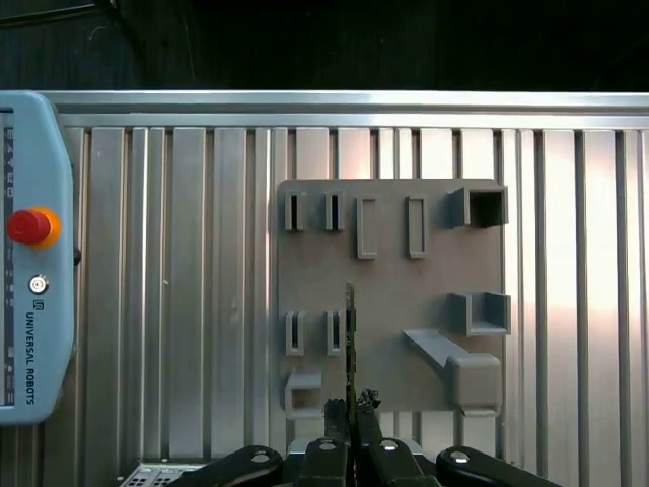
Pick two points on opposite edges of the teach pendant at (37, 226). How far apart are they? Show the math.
True span ≈ 28.7 cm
Opposite edges: (37, 93), (37, 422)
Span in the image = 422 - 93 = 329 px
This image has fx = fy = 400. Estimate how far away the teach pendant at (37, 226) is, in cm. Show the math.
Depth = focal length * true span / span in the image = 400 * 28.7 / 329 = 34.9 cm
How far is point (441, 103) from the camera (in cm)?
38.3
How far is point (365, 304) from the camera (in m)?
0.375
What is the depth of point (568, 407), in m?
0.376
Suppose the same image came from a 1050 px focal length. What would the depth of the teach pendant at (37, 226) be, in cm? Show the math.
Depth = focal length * true span / span in the image = 1050 * 28.7 / 329 = 91.6 cm
